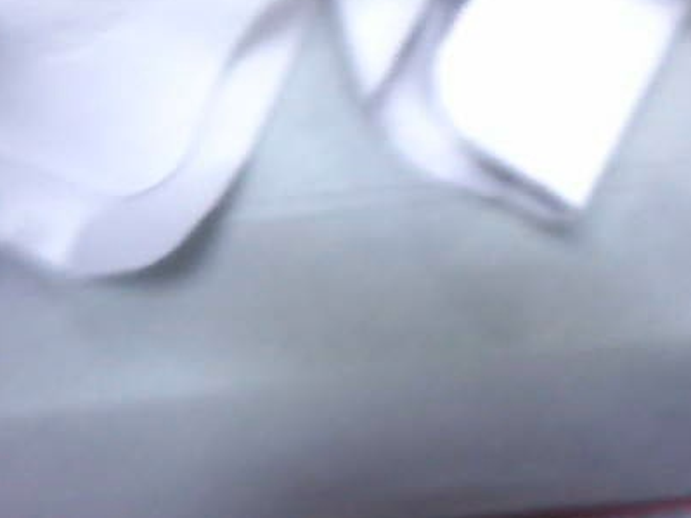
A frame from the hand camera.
- depth at the surface at (492, 432): 14 centimeters
- distance from camera to the surface at (615, 35): 14 centimeters
- depth of the surface at (213, 134): 13 centimeters
- lens-to-surface at (246, 130) distance: 13 centimeters
- range to the surface at (212, 382): 13 centimeters
- the surface at (397, 78) depth (from camera): 14 centimeters
